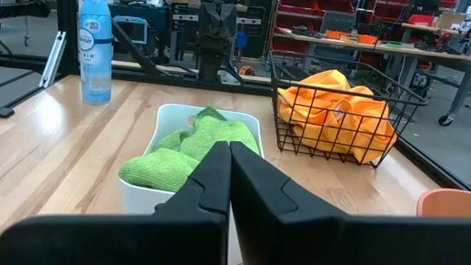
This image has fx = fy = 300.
If the robot shifts sideways to the camera's left, does it go toward or away from the cloth located at [339, 122]?
away from
Which side border of the image, right or left, has more space between it and the cloth located at [339, 122]?
left
Which side of the frame, left or right, holds the green towel located at [157, 170]?
left
